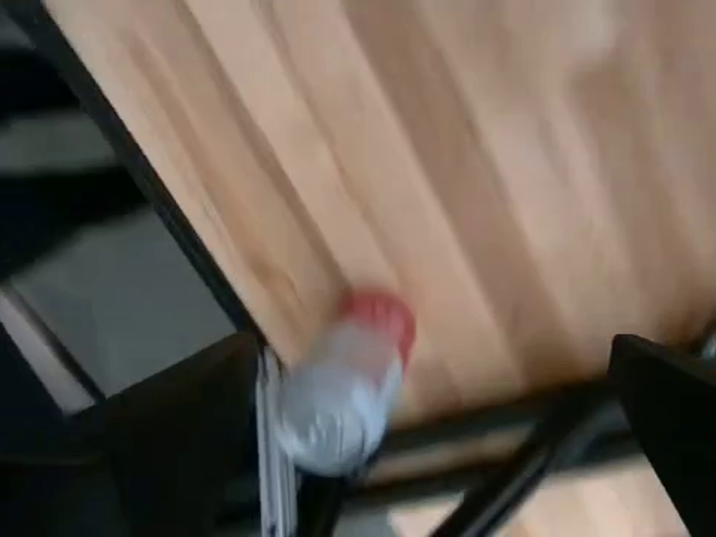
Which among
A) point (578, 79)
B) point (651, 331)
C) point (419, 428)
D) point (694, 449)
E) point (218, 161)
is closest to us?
point (694, 449)

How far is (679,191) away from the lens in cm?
27.6

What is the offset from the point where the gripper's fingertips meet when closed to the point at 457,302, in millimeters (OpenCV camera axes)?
(53, 6, 244)

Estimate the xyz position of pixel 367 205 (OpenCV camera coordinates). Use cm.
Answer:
(0.8, -4.5, 34.2)

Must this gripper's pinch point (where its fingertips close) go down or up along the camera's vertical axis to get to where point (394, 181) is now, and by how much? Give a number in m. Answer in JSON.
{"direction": "up", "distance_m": 0.078}

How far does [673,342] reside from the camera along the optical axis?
31.2 centimetres

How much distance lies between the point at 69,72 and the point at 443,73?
27.3cm

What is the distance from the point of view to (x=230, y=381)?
0.300 ft

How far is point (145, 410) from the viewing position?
0.232 ft

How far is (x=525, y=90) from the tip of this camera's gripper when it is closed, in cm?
22.8

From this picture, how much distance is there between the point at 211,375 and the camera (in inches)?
3.36

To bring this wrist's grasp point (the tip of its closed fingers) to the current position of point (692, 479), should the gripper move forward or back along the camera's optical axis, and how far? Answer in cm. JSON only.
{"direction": "back", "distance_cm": 3.1}

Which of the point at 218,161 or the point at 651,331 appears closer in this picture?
the point at 651,331

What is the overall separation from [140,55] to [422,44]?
19.9 centimetres

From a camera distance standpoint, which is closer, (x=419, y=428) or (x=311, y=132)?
(x=311, y=132)

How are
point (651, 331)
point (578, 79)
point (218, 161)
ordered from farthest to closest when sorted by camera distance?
point (218, 161), point (651, 331), point (578, 79)

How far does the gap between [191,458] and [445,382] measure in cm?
32.4

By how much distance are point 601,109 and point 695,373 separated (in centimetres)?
24.0

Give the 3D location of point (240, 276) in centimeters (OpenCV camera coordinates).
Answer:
(-9.3, 0.6, 40.2)

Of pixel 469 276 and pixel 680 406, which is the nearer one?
pixel 680 406

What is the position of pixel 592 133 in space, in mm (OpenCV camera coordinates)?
(141, -81, 279)

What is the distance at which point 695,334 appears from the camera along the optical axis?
12.03 inches

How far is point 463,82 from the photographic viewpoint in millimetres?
291

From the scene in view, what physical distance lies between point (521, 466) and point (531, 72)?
0.26 m

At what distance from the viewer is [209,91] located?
1.129 ft

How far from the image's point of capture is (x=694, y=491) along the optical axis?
7.7 centimetres

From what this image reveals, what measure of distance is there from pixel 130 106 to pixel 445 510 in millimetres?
412
